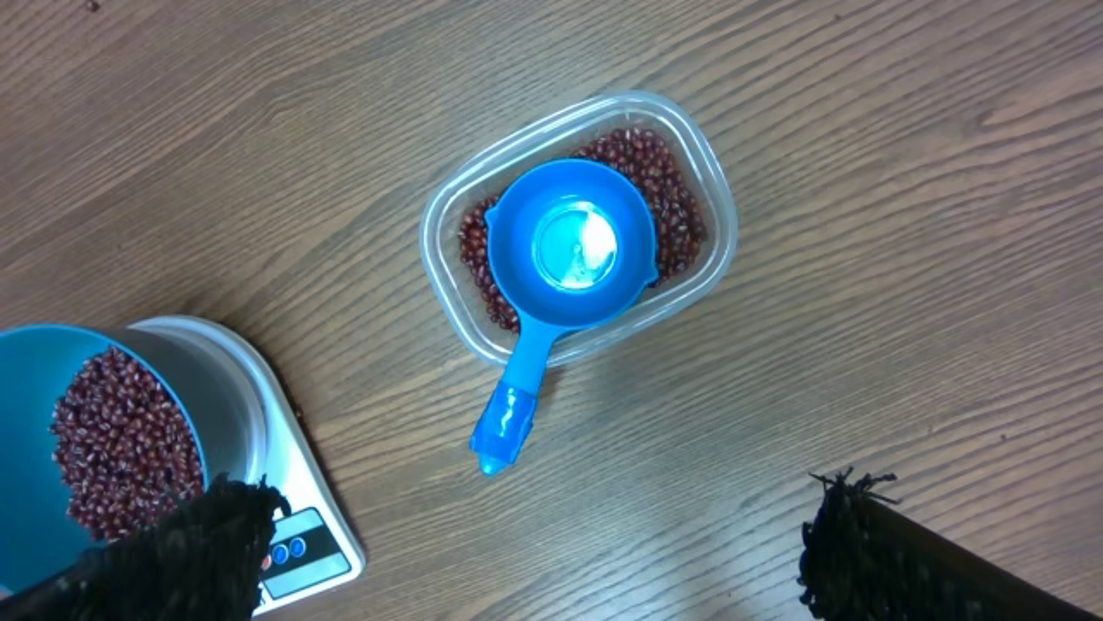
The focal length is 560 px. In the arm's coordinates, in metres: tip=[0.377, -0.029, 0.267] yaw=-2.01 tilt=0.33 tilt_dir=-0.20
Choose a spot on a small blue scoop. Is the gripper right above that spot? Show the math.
Small blue scoop: at (569, 221)
Spot straight below the gripper: (578, 333)
Error right in the image ≈ -0.007 m
Error up in the image ≈ 0.059 m
Image right, in the arm's axes = (cos(yaw), sin(yaw)) = (cos(-2.01), sin(-2.01)) = (-0.425, -0.905)
Image up, in the arm's axes = (-sin(yaw), cos(yaw)) = (0.905, -0.425)
Move = error right · image right + error up · image up = -0.007 · (-0.425, -0.905) + 0.059 · (0.905, -0.425) = (0.056, -0.019) m
Goal = tip + move = (0.377, -0.029) + (0.056, -0.019) = (0.433, -0.048) m
Length of the move = √(0.056² + (-0.019)²) = 0.059 m
Lined up (within 0.02 m)? 0.059 ≥ 0.02, so no
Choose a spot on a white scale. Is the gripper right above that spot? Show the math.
White scale: at (316, 552)
Spot straight below the gripper: (578, 333)
Error right in the image ≈ -0.182 m
Error up in the image ≈ -0.168 m
Image right, in the arm's axes = (cos(yaw), sin(yaw)) = (cos(-2.01), sin(-2.01)) = (-0.425, -0.905)
Image up, in the arm's axes = (-sin(yaw), cos(yaw)) = (0.905, -0.425)
Move = error right · image right + error up · image up = -0.182 · (-0.425, -0.905) + (-0.168) · (0.905, -0.425) = (-0.075, 0.236) m
Goal = tip + move = (0.377, -0.029) + (-0.075, 0.236) = (0.302, 0.207) m
Length of the move = √((-0.075)² + 0.236²) = 0.248 m
Lined up (within 0.02 m)? 0.248 ≥ 0.02, so no
